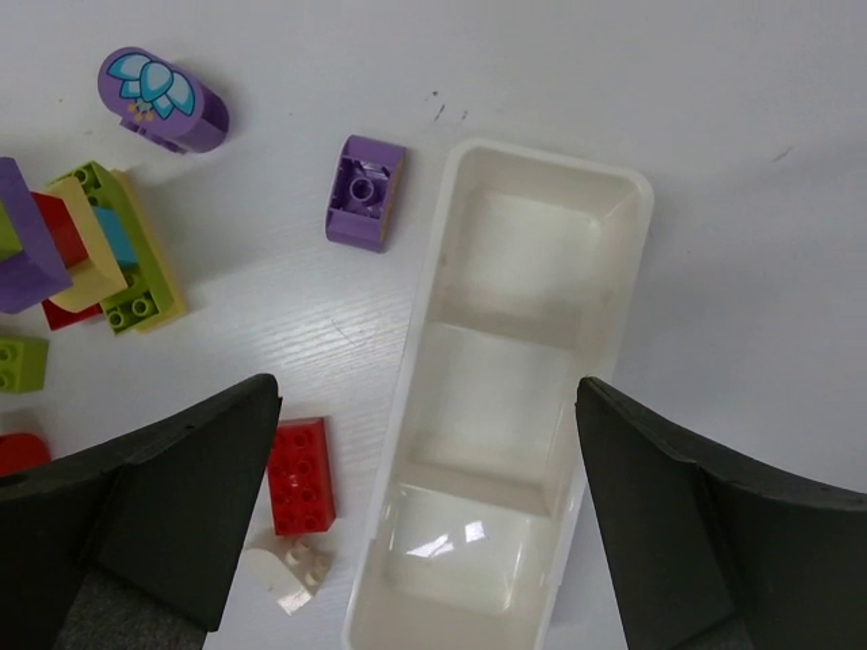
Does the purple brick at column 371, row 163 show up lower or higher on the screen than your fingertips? higher
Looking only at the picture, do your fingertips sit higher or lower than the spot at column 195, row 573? higher
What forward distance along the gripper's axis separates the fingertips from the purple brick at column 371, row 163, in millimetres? 173 mm
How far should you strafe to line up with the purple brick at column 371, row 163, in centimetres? left 3.6 cm
